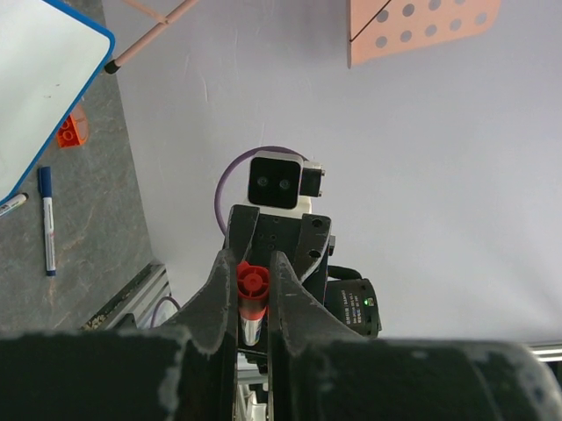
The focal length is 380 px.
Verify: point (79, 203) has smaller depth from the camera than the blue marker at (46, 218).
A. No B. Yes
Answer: A
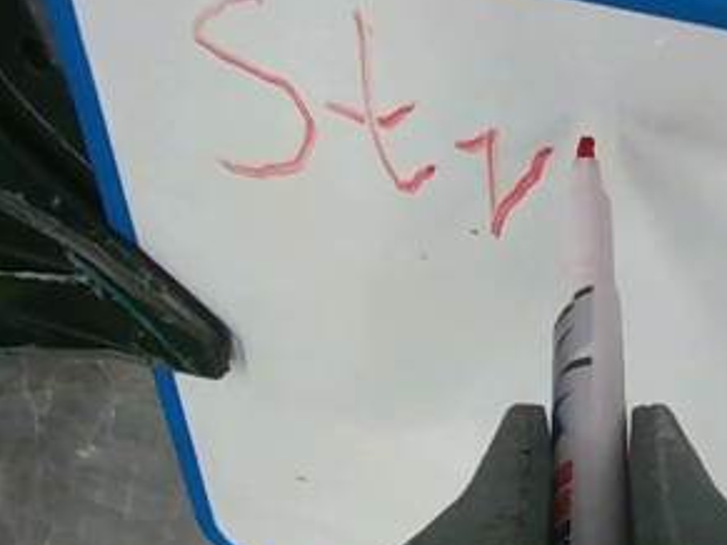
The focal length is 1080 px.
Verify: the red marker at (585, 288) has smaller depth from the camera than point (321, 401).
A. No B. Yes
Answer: B
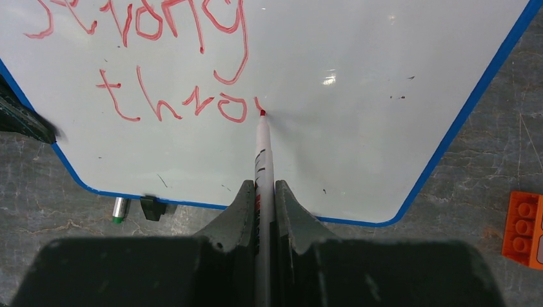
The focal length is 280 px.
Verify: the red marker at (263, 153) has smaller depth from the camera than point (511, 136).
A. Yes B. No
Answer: A
